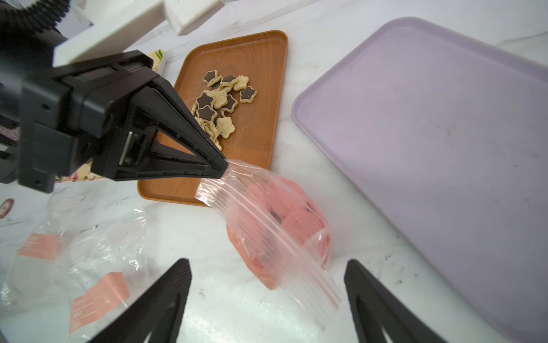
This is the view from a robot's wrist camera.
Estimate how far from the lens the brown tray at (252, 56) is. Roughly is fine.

36 cm

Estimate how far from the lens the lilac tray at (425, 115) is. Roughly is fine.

23 cm

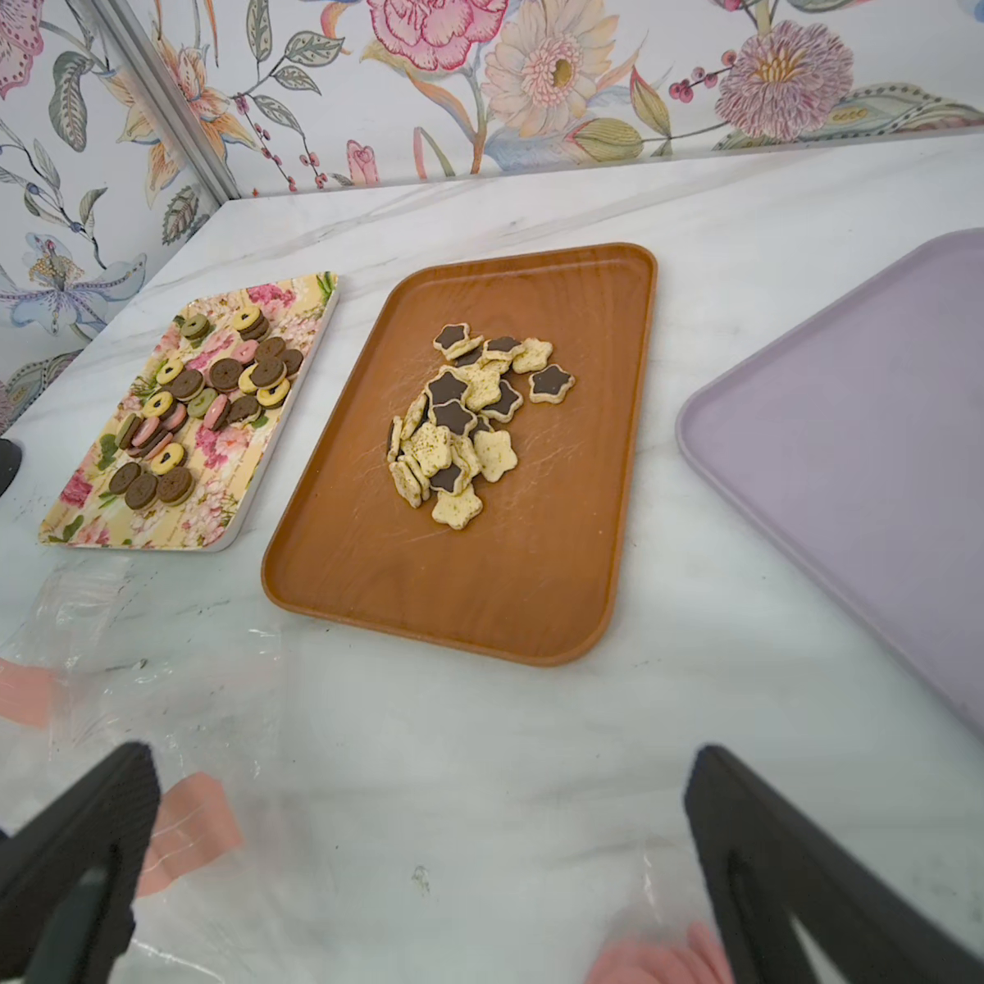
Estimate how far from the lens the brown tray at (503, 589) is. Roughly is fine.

31 cm

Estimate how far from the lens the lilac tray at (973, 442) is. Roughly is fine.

26 cm

